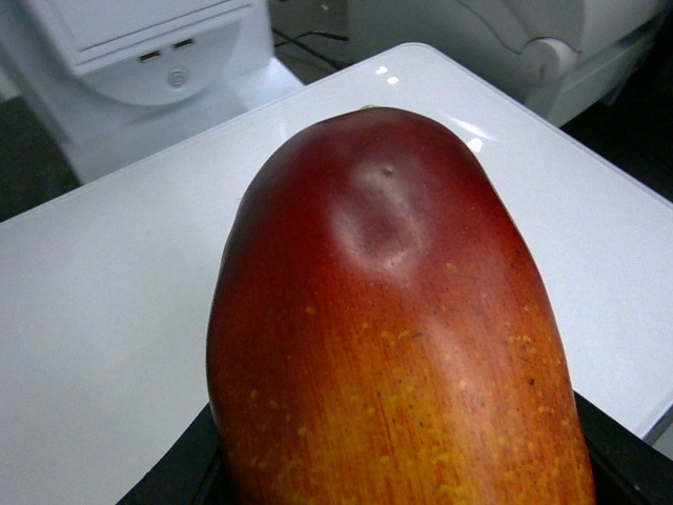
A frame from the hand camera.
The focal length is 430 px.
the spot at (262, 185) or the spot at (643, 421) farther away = The spot at (643, 421)
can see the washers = No
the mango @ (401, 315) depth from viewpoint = 0.061 m
